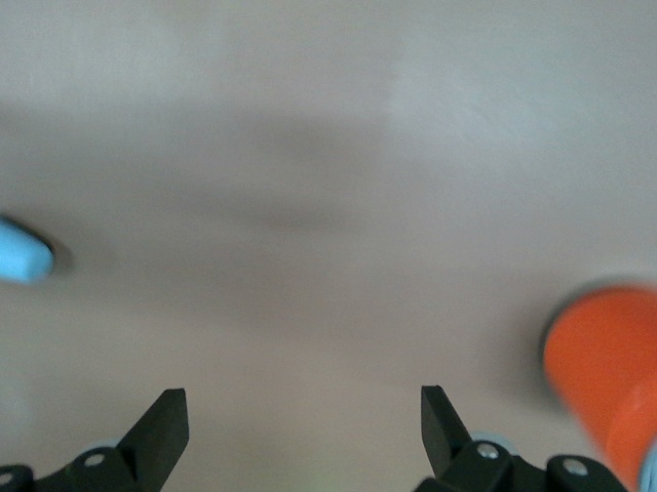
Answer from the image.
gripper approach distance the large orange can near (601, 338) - 24 centimeters
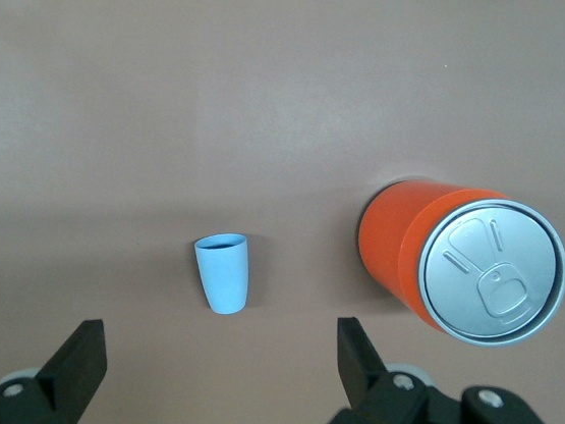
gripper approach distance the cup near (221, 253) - 40 centimeters
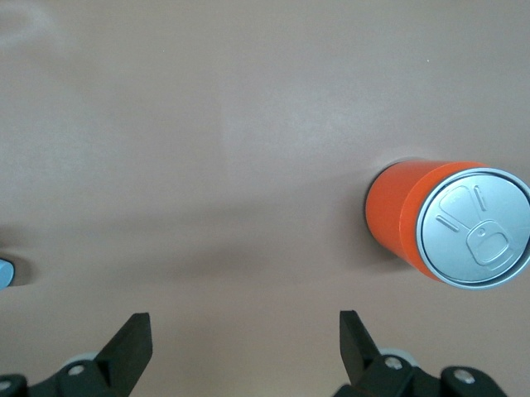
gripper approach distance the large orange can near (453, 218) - 25 centimeters
